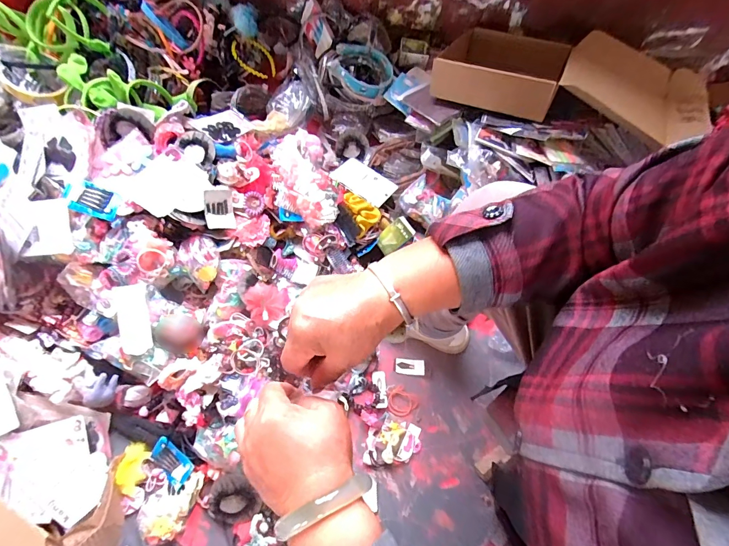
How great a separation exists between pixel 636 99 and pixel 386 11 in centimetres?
75.7

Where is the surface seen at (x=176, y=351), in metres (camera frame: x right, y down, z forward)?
(-0.394, 0.164, 0.781)

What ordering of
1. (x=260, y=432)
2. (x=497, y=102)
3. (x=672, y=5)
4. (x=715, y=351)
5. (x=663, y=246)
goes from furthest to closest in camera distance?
(x=672, y=5) → (x=497, y=102) → (x=260, y=432) → (x=663, y=246) → (x=715, y=351)

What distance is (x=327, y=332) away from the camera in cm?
28.8

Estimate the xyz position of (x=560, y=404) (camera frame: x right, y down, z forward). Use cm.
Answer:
(12.9, 8.6, 24.5)

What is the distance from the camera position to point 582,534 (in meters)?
0.22

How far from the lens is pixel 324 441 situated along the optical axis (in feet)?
0.90

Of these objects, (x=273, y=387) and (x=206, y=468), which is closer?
(x=273, y=387)

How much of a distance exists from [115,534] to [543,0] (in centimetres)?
156.6

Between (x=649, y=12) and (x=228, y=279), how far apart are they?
134.5 cm

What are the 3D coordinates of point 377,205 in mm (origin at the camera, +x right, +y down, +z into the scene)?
(31, -156, 861)

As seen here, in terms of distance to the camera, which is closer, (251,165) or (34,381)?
(34,381)

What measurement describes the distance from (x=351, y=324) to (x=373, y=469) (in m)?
0.54

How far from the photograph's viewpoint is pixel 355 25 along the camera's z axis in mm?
1008

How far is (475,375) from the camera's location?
0.80 metres

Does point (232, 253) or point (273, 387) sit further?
point (232, 253)

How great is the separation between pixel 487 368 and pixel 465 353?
0.06m

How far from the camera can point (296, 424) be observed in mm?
280

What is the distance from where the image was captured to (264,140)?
0.97 m

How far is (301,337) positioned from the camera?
29.1cm

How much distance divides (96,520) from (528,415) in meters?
0.64

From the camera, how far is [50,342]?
0.73 meters

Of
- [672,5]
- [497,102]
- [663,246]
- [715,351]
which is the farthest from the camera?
[672,5]
